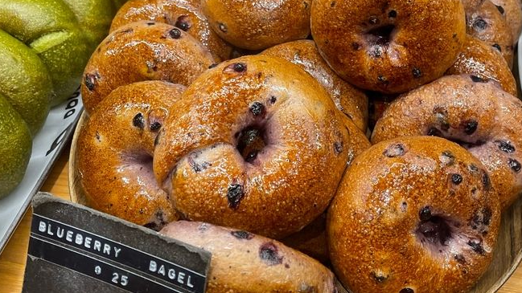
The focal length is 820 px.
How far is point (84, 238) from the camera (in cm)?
37.4
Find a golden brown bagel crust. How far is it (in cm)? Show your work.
Position in the image: (253, 148)
Edges: (154, 165), (347, 132)
Size in pixels = √((347 - 154)² + (165 - 132)²) = 196 px
Real size ≈ 9.6 cm
Distance from the camera = focal length · real size / size in pixels = 820 · 9.6 / 196 = 40.2 cm
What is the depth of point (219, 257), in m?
0.367
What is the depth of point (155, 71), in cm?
47.3
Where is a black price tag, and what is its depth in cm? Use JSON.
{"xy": [115, 278], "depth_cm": 37.0}
